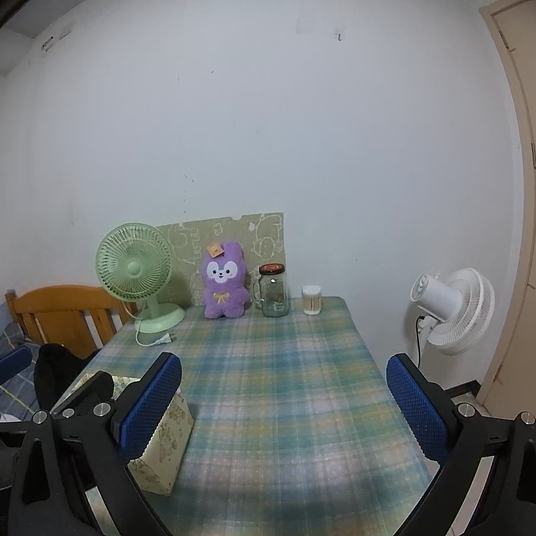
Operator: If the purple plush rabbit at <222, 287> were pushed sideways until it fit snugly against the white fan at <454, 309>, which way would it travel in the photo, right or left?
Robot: right
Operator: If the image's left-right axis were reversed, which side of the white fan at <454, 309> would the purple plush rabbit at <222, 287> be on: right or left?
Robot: right
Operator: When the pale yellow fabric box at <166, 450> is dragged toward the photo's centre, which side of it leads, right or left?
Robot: right
